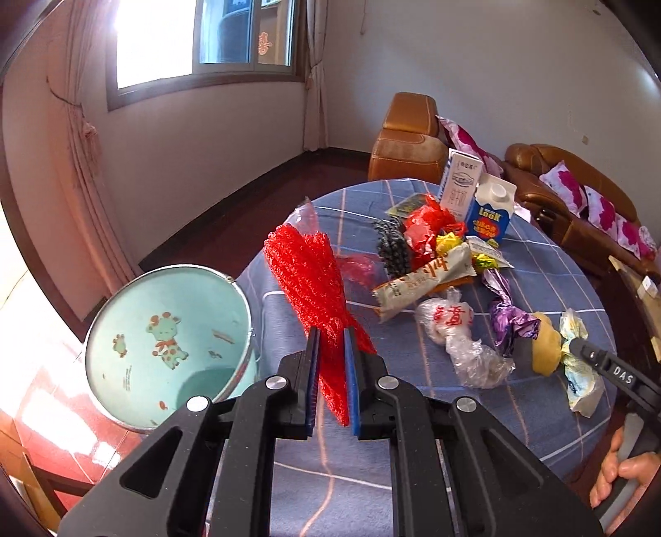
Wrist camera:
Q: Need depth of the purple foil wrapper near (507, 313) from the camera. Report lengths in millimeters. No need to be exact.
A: 202mm
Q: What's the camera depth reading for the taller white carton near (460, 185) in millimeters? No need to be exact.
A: 367mm
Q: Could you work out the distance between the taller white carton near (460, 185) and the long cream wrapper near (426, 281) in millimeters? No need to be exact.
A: 222mm
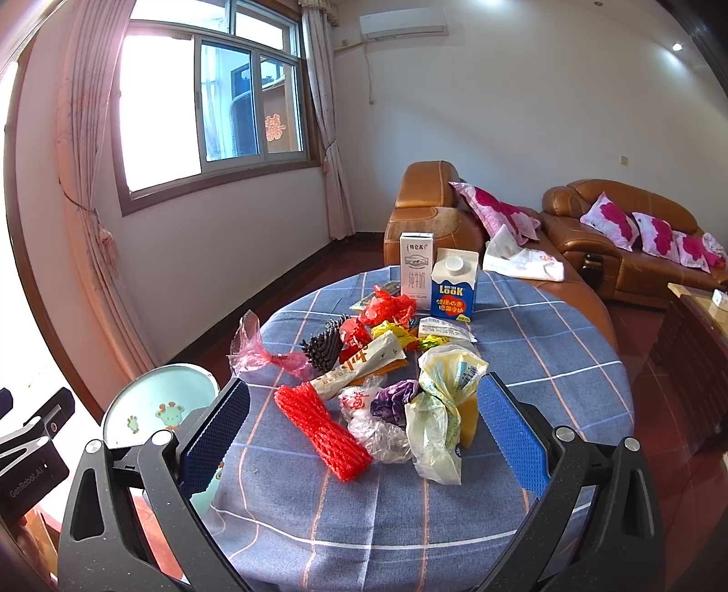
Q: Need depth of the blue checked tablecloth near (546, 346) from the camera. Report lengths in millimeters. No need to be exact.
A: 354mm
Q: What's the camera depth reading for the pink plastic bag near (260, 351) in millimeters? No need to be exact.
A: 345mm
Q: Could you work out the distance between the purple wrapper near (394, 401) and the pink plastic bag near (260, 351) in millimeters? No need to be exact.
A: 186mm
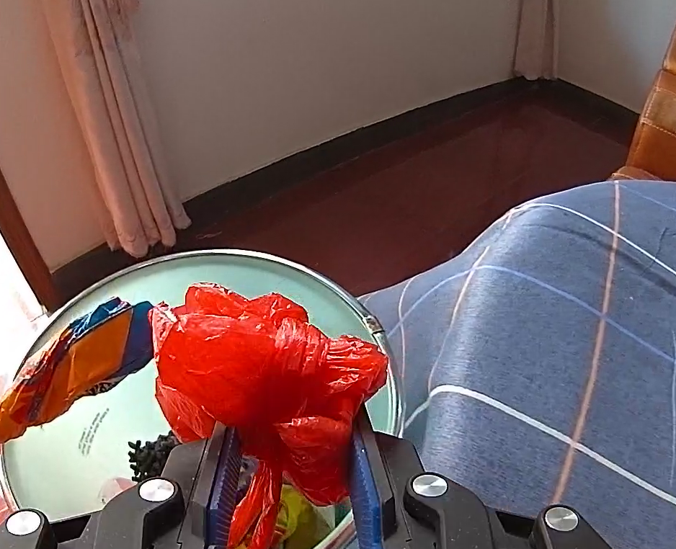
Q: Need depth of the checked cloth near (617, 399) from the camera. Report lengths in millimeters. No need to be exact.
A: 195mm
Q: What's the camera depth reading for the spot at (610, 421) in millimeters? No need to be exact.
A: 185mm
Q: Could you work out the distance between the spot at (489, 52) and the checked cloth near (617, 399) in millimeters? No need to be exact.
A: 2188mm
